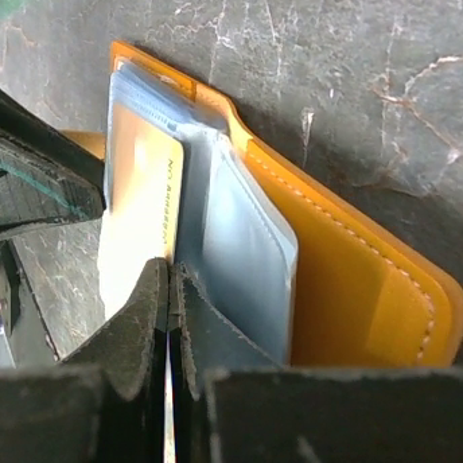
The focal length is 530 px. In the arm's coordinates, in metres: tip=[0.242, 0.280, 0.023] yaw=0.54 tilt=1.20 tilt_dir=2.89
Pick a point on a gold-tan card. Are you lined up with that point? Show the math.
Gold-tan card: at (146, 159)
Spot straight below the gripper: (214, 263)
Error right in the image ≈ -0.012 m
Error up in the image ≈ 0.031 m
Image right, in the arm's axes = (cos(yaw), sin(yaw)) = (cos(0.54), sin(0.54)) = (0.858, 0.514)
Image up, in the arm's axes = (-sin(yaw), cos(yaw)) = (-0.514, 0.858)
Move = error right × image right + error up × image up = -0.012 × (0.858, 0.514) + 0.031 × (-0.514, 0.858) = (-0.026, 0.020) m
Goal = tip + move = (0.242, 0.280) + (-0.026, 0.020) = (0.216, 0.300) m
Distance to move = √((-0.026)² + 0.020²) = 0.033 m
Lined up (within 0.02 m)? 0.033 ≥ 0.02, so no
